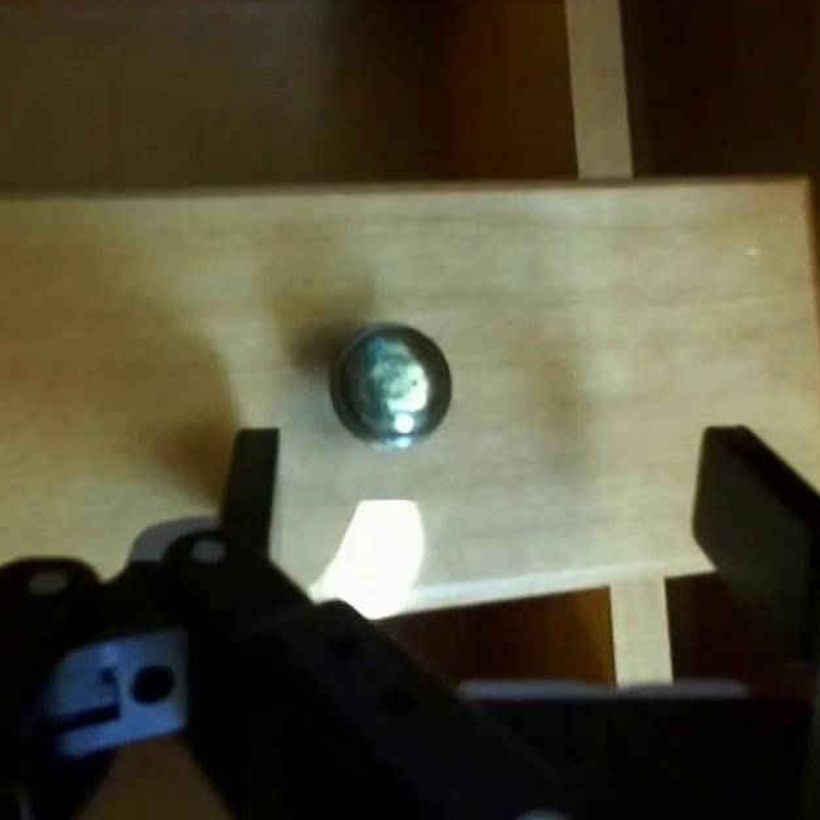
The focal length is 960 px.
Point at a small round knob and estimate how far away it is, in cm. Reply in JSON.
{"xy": [392, 379], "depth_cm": 16.7}
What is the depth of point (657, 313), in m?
0.198
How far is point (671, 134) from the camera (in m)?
0.424
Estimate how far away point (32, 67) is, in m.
0.410
